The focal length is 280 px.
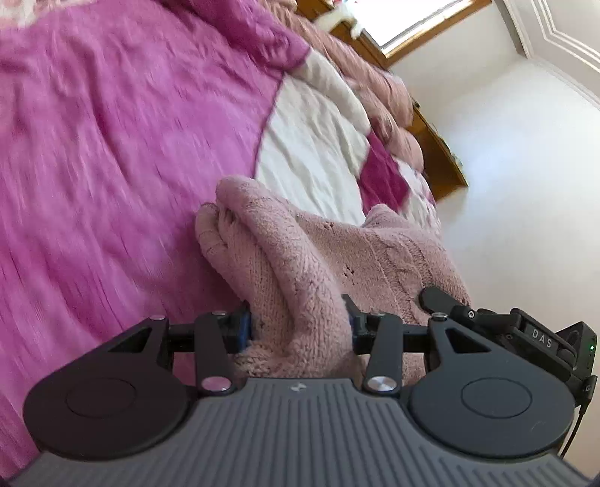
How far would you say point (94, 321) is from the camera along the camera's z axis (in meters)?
0.137

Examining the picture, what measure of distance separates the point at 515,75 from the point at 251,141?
3.235 m

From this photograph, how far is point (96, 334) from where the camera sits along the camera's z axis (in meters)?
0.135

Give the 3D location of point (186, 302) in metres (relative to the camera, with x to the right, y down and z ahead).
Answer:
(-0.087, 0.051, 0.200)

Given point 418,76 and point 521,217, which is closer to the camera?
point 521,217

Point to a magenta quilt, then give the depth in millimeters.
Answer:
(112, 149), 205 millimeters

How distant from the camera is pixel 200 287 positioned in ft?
0.711

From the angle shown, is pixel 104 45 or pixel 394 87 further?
pixel 394 87

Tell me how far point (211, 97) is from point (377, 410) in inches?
16.99

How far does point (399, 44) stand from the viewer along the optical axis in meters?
2.182

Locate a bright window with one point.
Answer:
(412,22)

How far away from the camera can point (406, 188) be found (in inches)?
29.49

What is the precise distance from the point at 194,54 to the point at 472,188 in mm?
2264

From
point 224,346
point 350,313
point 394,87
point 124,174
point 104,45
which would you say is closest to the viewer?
point 224,346

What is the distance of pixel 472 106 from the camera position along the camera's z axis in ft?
7.425

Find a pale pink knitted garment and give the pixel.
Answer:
(300, 244)

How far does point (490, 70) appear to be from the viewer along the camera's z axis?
84.10 inches

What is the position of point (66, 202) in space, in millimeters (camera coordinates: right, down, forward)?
(-169, -24, 151)

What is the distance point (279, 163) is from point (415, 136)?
2.178 metres

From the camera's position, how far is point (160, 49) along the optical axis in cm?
31.4
